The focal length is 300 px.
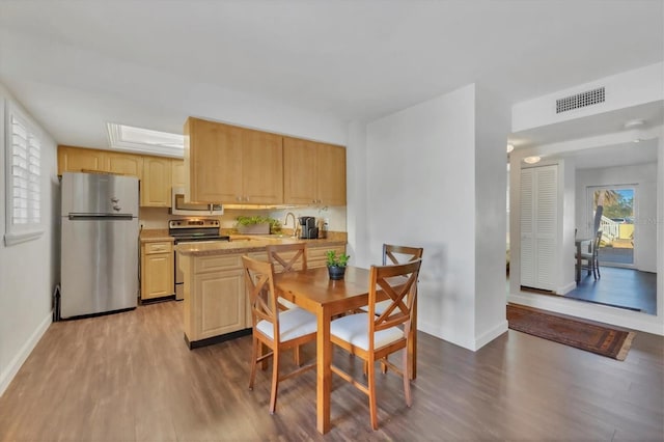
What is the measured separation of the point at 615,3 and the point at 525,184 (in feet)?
10.8

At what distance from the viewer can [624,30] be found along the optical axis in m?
1.97

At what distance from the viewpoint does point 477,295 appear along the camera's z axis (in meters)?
2.78

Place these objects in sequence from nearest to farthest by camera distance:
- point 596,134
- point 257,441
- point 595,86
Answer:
point 257,441
point 595,86
point 596,134

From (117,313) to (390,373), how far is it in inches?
140

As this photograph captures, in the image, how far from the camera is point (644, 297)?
388cm

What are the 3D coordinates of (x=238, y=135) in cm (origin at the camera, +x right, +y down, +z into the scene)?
(-97, -89, 305)

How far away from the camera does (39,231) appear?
117 inches

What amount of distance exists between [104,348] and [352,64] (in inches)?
134

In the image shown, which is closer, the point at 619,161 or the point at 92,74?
the point at 92,74

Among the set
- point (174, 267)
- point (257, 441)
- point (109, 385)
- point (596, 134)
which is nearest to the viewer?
point (257, 441)

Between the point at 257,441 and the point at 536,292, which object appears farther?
the point at 536,292

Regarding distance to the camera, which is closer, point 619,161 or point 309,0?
point 309,0

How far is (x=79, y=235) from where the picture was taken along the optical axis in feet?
11.9

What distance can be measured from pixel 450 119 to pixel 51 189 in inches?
181

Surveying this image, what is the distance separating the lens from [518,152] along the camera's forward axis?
4219mm

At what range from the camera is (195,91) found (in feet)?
8.82

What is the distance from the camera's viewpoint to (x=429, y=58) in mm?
2305

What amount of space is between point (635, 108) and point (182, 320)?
5070mm

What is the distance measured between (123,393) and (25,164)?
2.20 meters

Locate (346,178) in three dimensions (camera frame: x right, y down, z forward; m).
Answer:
(0.19, -0.56, 3.94)

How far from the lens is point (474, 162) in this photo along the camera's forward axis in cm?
271

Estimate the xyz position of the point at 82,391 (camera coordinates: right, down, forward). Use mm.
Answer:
(-1768, 1209, 2092)
